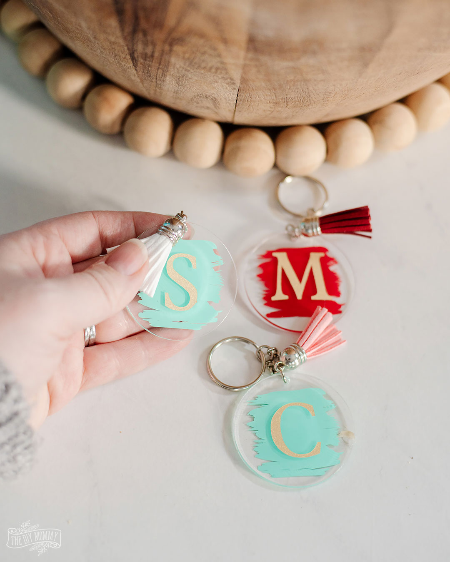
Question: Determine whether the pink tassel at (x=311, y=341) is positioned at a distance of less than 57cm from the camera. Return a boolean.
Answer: true

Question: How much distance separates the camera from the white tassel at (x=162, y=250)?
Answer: 31.3cm

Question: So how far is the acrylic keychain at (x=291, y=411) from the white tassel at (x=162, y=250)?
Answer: 8.8cm

